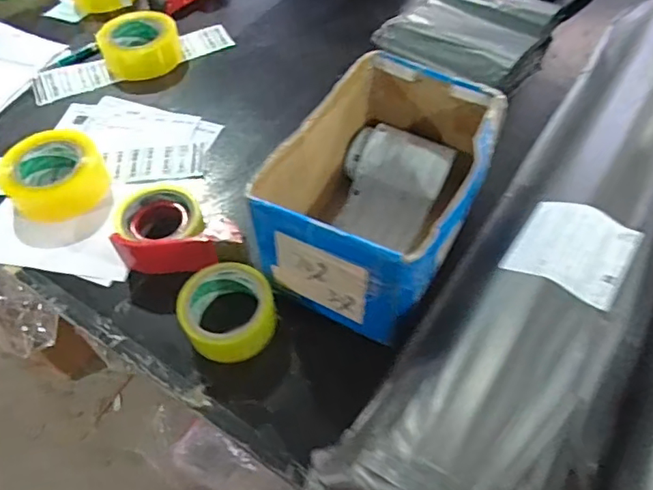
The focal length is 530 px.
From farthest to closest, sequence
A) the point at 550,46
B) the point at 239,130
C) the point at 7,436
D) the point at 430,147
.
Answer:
the point at 7,436 → the point at 550,46 → the point at 239,130 → the point at 430,147

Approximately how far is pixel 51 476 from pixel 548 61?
1.504 m

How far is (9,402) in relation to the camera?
1.459 metres

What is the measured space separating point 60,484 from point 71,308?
1.009 metres

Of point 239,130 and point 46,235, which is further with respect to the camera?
point 239,130

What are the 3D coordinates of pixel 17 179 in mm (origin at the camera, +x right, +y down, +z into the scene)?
(-404, -86, 689)

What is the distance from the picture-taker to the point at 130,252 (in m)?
0.616

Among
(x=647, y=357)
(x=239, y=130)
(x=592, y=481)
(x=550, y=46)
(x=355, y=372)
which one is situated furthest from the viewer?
(x=550, y=46)

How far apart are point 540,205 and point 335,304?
0.238 m

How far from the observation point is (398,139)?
2.132ft

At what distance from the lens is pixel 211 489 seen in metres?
0.999

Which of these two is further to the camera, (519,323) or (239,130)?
(239,130)

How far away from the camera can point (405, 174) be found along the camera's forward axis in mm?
634

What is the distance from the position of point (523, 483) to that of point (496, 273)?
19.0 cm

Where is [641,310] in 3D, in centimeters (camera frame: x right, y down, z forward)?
(29.6, 6.1, 49.4)

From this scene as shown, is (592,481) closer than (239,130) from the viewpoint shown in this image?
Yes

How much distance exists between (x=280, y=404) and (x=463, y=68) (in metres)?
0.563

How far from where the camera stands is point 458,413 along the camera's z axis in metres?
0.410

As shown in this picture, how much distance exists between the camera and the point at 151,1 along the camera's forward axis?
981 millimetres

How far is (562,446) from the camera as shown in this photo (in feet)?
1.301

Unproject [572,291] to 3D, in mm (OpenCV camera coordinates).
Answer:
(219, 41, 468)

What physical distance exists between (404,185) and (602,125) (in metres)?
0.247

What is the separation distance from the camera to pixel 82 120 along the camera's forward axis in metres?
0.806
